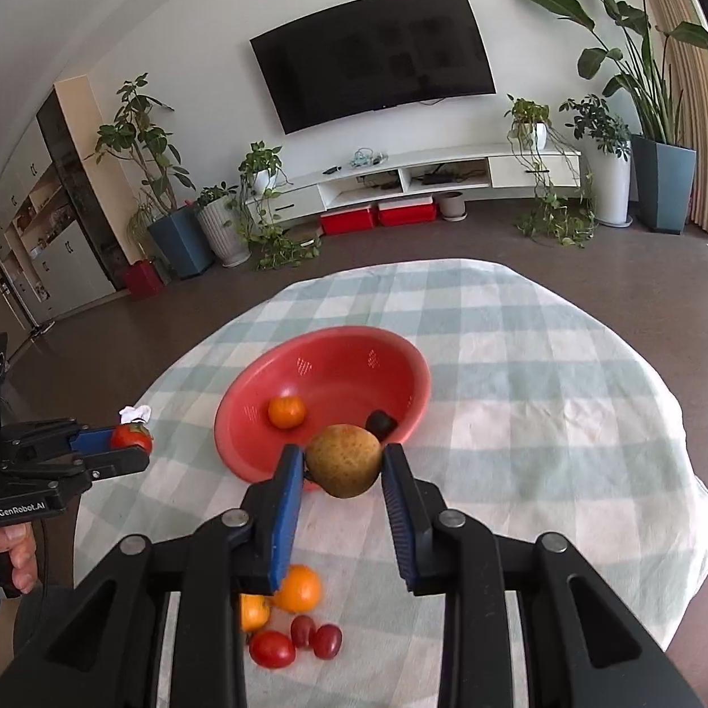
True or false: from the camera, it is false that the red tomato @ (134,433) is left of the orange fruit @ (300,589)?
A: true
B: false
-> B: false
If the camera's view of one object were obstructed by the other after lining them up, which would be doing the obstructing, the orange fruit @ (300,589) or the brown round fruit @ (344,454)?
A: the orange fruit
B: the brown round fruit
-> B: the brown round fruit
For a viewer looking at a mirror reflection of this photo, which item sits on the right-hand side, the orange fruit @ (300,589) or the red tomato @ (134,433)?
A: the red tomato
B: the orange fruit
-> A: the red tomato
